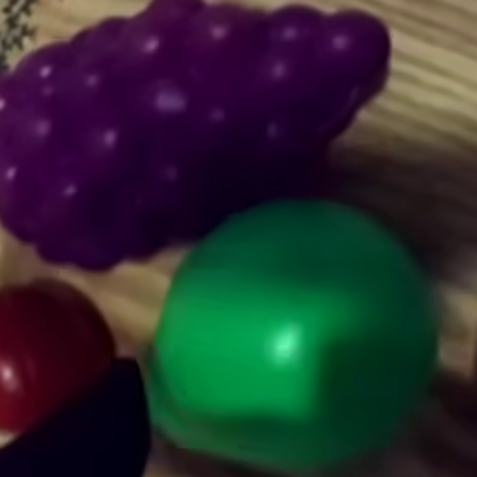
The pear measures 6.5 centimeters across.
Given the pear and the small red fruit, the farther one from the lens is the small red fruit.
The segment joining the small red fruit at (31, 356) and the pear at (292, 335) has a length of 9.6 centimeters.
